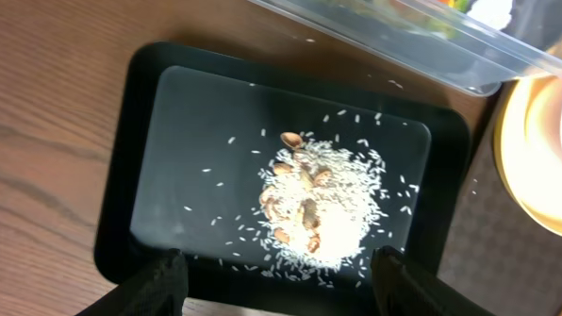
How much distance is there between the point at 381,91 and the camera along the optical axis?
0.28m

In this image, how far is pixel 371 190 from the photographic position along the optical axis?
27.9 cm

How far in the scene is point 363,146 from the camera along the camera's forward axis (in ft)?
0.91

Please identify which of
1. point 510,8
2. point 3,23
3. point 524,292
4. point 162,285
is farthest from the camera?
point 524,292

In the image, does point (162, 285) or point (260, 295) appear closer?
point (162, 285)

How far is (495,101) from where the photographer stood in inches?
11.24

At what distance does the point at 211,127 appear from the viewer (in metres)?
0.26

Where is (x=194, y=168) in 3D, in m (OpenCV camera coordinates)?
(-0.075, 0.009, 0.264)

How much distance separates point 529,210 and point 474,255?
6.2cm

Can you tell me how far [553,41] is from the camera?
0.28m

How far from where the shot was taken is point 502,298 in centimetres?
30.0

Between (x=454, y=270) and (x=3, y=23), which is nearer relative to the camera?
(x=3, y=23)

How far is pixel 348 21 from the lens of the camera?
0.835ft

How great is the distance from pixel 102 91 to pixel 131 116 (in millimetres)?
51

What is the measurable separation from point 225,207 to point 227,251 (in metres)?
0.04

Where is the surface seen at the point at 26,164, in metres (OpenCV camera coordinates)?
(-0.217, 0.006, 0.255)

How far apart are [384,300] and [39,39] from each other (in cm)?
31.5

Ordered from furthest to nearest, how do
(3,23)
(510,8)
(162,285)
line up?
(510,8)
(3,23)
(162,285)

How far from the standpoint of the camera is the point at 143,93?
0.789 feet

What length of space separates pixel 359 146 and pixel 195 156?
145 millimetres

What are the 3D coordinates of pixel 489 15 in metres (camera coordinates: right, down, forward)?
(0.183, -0.125, 0.268)

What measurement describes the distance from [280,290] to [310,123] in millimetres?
151

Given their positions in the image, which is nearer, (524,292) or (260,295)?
(260,295)
